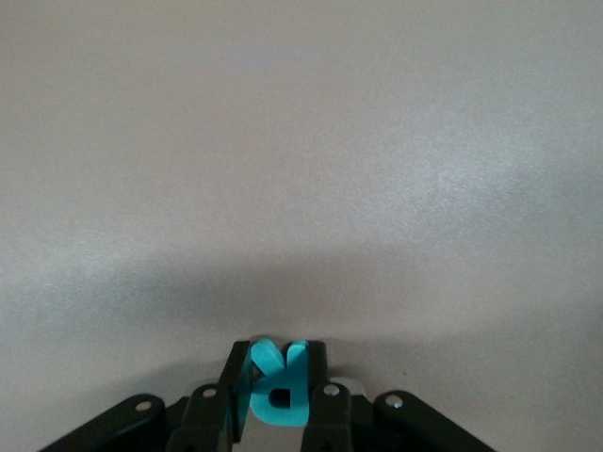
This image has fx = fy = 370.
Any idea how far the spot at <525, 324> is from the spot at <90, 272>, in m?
I get 0.196 m.

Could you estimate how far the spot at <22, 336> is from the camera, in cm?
The spot at <22, 336> sits about 17.4 cm away.

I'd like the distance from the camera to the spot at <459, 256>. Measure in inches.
It's about 6.1 in away.

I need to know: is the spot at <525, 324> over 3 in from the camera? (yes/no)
Yes

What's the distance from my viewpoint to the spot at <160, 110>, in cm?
Roughly 17.2 cm from the viewpoint.

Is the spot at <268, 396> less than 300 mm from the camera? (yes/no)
Yes

